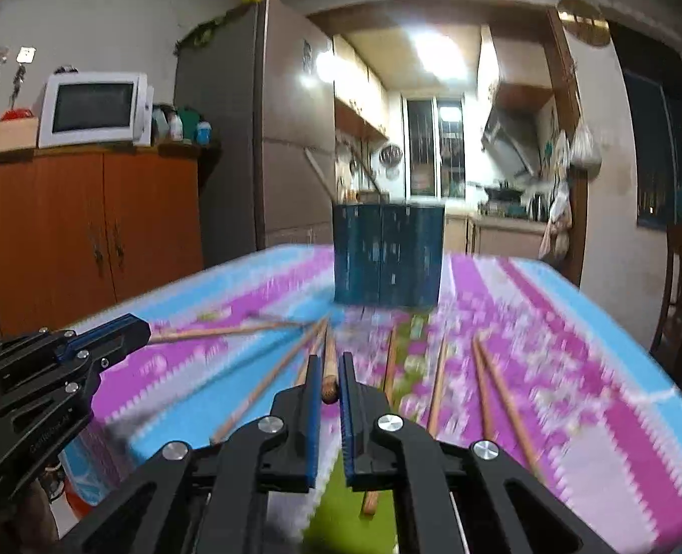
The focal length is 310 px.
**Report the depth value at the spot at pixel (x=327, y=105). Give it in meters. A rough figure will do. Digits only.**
1.3

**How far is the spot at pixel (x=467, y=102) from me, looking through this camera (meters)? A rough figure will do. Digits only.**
3.1

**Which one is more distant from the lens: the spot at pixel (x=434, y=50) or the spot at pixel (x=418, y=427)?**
spot at pixel (x=434, y=50)

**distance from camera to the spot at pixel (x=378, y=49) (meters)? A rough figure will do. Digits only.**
2.2

